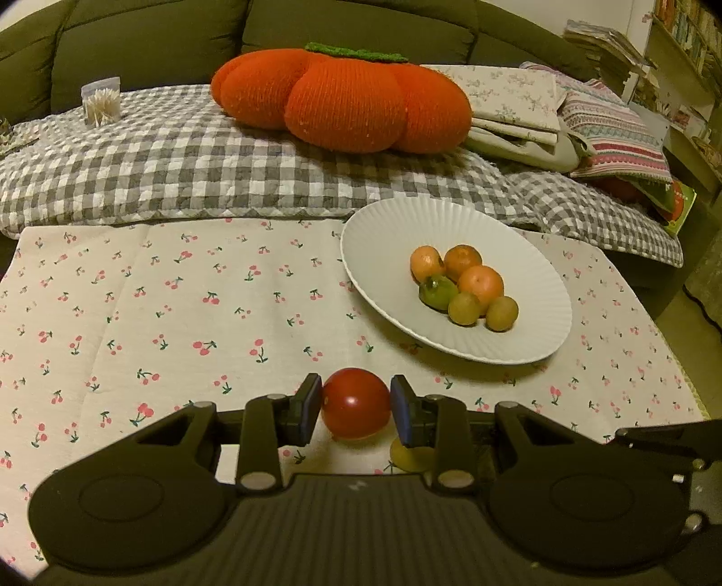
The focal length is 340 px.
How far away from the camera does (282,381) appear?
21.0cm

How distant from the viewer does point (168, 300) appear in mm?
240

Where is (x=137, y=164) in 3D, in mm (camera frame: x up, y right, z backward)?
(152, -239, -288)

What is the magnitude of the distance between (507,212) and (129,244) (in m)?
0.44

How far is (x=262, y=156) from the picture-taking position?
33.0cm

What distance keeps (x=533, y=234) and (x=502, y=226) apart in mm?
86

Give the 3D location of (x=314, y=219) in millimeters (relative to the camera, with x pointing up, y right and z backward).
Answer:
(87, -44, -341)

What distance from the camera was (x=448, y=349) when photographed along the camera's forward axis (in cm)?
20.0

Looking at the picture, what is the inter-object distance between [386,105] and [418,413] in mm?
314

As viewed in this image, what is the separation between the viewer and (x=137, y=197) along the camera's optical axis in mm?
285

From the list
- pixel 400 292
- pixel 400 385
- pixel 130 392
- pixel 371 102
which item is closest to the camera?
pixel 400 385

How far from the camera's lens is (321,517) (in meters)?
0.05

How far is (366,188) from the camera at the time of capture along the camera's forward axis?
1.157 feet

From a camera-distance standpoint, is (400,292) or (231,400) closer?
(231,400)

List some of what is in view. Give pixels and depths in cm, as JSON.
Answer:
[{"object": "checked blanket", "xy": [181, 167], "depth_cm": 30.0}, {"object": "red tomato", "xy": [355, 409], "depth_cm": 14.3}, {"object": "cherry-print tablecloth", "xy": [181, 316], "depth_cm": 23.2}]

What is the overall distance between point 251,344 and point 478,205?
12.30 inches

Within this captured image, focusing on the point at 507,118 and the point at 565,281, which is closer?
the point at 565,281

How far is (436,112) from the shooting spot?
13.01 inches
